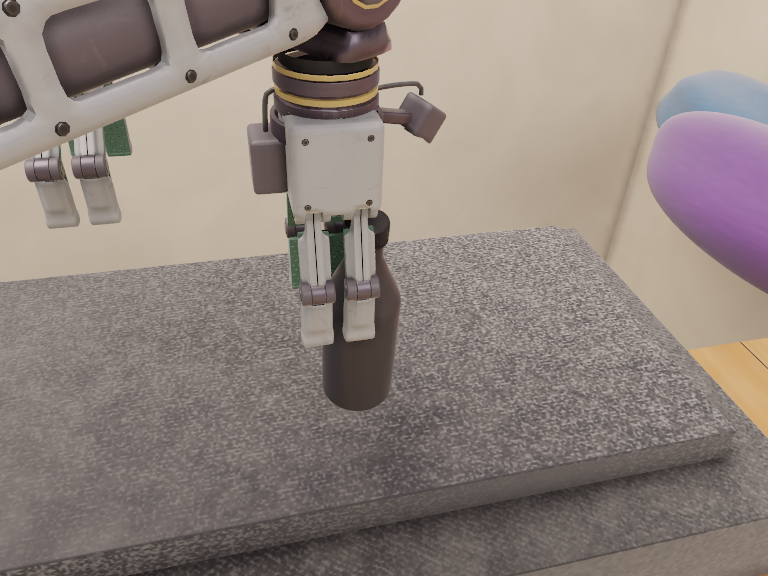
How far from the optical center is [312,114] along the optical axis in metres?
0.361

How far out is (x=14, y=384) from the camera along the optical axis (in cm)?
64.2

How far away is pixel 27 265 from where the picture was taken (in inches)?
72.40

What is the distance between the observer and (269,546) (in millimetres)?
550

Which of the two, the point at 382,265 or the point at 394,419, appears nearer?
the point at 382,265

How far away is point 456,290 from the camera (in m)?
0.796

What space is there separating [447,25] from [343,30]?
1506 millimetres

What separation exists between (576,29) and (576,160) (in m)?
0.425

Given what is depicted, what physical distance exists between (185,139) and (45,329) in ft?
3.707

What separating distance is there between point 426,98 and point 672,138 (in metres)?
0.790

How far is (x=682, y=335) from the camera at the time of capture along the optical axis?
2010mm

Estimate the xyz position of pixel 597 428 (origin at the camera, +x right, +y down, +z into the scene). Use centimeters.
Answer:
(20.9, 13.7, 62.2)

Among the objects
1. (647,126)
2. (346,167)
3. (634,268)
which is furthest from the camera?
(634,268)

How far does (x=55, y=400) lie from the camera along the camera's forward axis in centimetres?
62.6

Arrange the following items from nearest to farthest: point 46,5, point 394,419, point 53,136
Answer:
1. point 46,5
2. point 53,136
3. point 394,419

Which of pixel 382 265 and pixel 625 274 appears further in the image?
pixel 625 274

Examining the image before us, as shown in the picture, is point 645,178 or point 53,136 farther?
point 645,178

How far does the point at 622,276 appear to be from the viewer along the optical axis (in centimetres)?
229.2

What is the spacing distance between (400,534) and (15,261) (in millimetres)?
1677

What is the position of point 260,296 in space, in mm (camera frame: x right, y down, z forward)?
(-150, 10, 772)

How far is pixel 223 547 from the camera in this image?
0.535 metres

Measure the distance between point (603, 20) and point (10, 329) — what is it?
172.8cm

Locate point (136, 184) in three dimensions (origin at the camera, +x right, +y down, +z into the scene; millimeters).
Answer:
(-691, -289, 1775)
